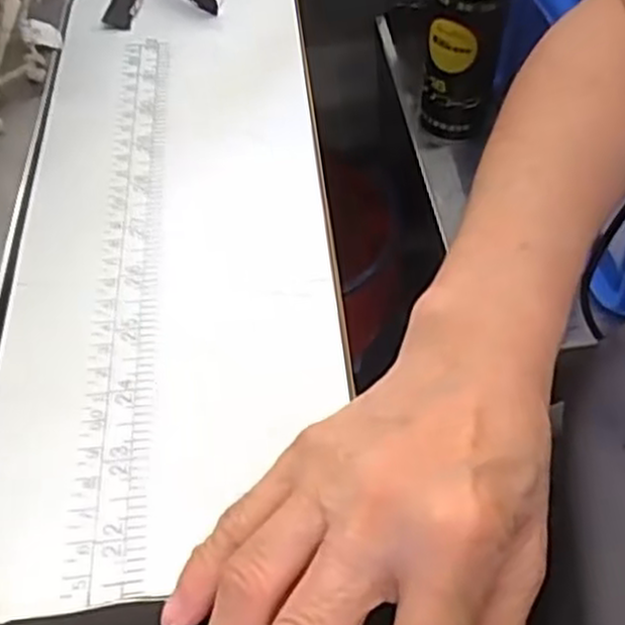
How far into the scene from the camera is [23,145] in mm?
367

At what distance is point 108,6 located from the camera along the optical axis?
411mm

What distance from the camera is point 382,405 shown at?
0.764 feet

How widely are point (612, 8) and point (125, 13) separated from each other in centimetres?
24.7

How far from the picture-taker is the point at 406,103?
77.2 cm

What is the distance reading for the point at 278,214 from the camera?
0.393m

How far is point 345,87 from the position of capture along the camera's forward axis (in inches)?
44.68

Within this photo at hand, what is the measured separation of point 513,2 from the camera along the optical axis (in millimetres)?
604

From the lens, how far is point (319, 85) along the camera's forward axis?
113.6 centimetres

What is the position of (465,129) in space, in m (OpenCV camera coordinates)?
(0.142, -0.169, 0.701)

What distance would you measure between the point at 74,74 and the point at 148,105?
0.145 feet

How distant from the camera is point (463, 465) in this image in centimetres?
20.6

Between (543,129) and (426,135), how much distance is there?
43.6 centimetres

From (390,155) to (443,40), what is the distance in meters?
0.420

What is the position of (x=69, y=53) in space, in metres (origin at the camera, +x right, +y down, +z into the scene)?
(-0.121, -0.131, 0.394)

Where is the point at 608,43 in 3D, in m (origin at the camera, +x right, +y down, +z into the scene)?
(0.125, -0.114, 0.312)

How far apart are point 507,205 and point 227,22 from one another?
213mm

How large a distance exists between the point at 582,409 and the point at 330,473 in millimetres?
125
